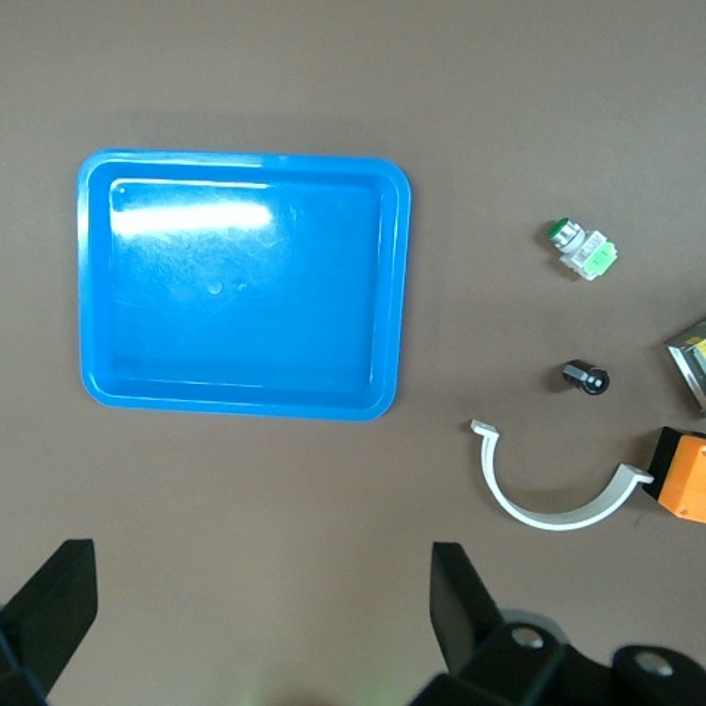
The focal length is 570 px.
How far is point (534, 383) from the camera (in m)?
0.612
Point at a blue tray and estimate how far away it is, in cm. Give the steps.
Pixel: (243, 275)
Endpoints: (79, 279), (404, 290)
Span in pixels = sqrt((404 - 79)^2 + (290 - 279)^2) = 325 px
Actual span: about 33.6 cm
Distance = focal length * actual span / span in pixels = 570 * 33.6 / 325 = 58.9 cm
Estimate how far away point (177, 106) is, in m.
0.577
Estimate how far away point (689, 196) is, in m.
0.568
